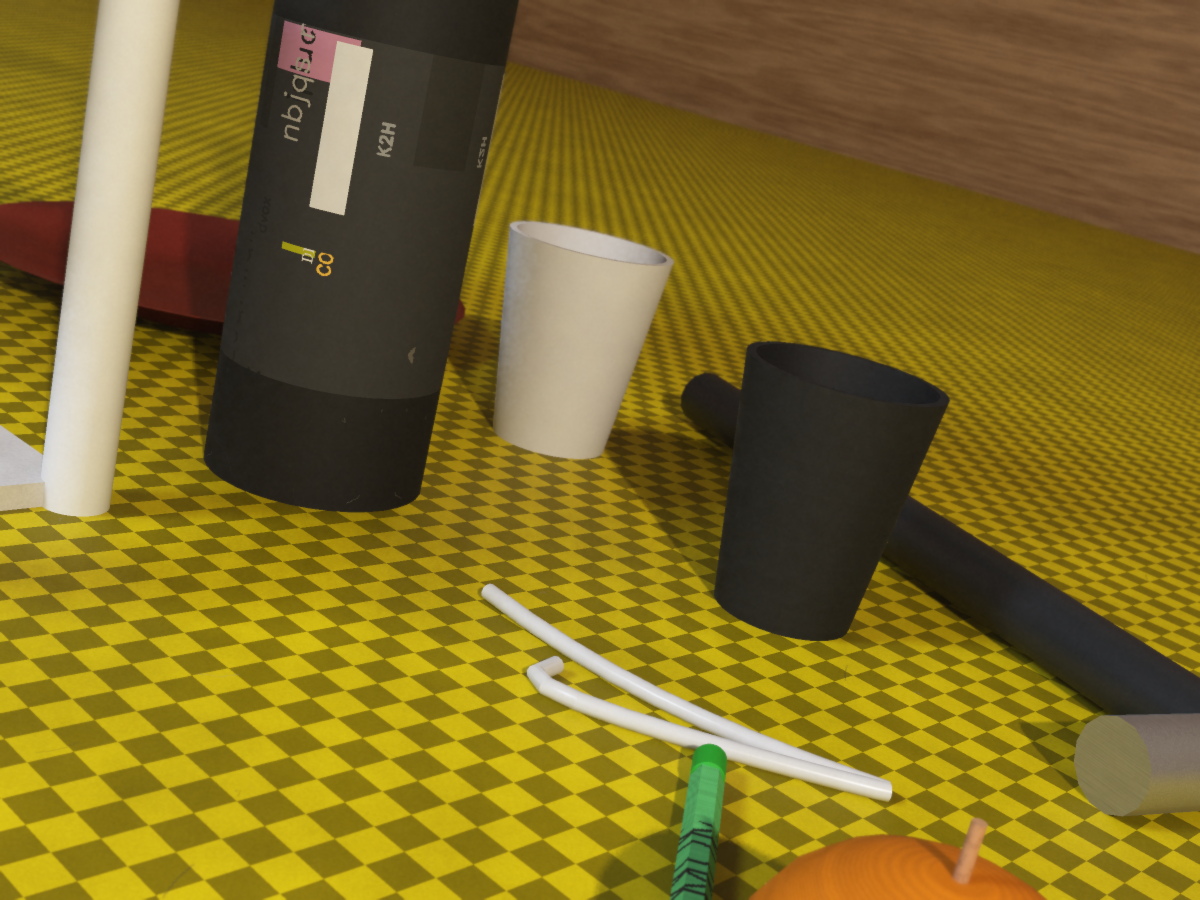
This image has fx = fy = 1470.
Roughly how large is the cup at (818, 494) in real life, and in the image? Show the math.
Real span ~ 9.9 cm
Opposite edges: (783, 635), (853, 355)
Span in pixels = sqrt((853 - 783)**2 + (635 - 355)**2) = 289 px
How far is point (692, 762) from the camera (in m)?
0.362
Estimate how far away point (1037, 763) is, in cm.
42.0
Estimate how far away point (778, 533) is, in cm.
45.8
